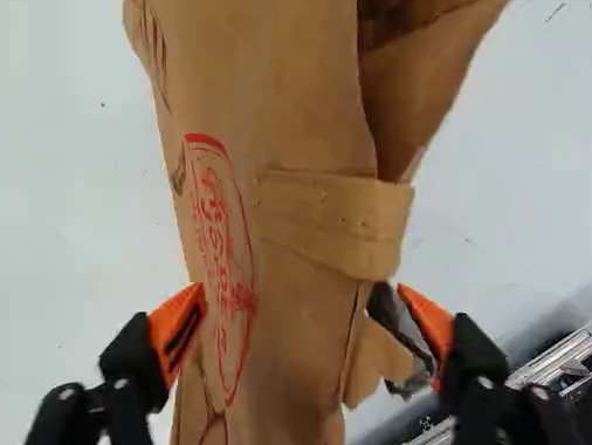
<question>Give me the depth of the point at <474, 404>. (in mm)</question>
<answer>98 mm</answer>
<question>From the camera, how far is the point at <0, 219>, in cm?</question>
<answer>36.1 cm</answer>
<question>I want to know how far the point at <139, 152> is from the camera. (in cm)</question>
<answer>34.1 cm</answer>
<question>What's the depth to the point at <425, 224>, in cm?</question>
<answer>36.9 cm</answer>
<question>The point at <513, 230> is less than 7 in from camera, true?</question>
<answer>no</answer>
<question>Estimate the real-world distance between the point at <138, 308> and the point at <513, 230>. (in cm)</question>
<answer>53.3 cm</answer>
